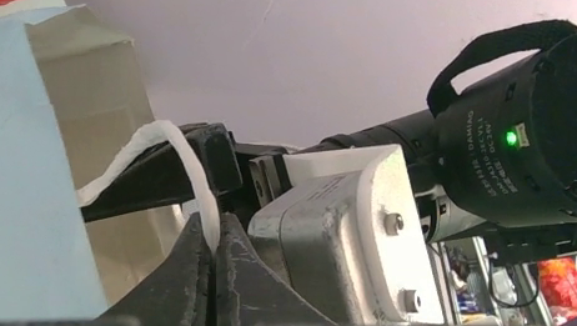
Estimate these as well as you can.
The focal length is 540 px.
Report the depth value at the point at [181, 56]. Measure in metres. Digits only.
0.788
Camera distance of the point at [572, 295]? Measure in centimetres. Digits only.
399.6
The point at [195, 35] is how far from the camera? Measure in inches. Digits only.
30.1
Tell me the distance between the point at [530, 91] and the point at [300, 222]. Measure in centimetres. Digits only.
8.4
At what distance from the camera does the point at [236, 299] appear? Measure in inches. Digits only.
3.4
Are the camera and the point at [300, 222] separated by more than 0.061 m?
Yes
